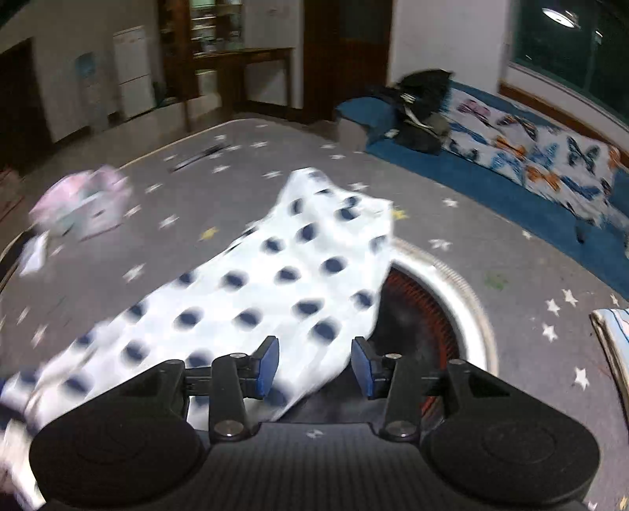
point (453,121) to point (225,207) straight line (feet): 5.2
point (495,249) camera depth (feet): 1.1
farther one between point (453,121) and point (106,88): point (106,88)
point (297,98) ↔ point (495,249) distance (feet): 8.8
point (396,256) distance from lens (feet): 1.1
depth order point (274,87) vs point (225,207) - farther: point (274,87)
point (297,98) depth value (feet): 8.0
